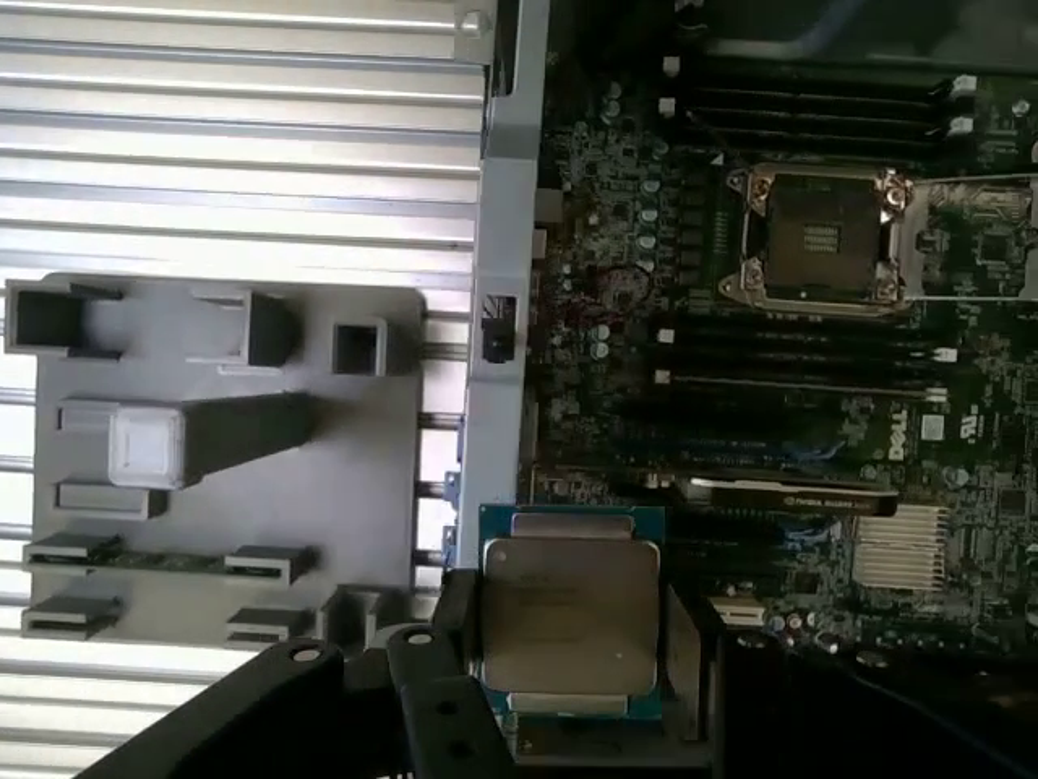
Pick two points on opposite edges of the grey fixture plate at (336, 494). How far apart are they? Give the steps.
Actual span ≈ 21.7 cm
Edge pixels: (36, 455), (415, 471)
Span in the image = sqrt((415 - 36)^2 + (471 - 455)^2) = 379 px
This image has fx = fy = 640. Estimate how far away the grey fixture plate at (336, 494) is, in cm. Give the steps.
Distance from the camera = focal length * actual span / span in the image = 640 * 21.7 / 379 = 36.6 cm
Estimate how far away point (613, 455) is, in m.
0.34
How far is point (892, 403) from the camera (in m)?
0.34
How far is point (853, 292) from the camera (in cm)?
33.3
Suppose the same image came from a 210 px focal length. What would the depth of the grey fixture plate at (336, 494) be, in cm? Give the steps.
Distance from the camera = focal length * actual span / span in the image = 210 * 21.7 / 379 = 12.0 cm
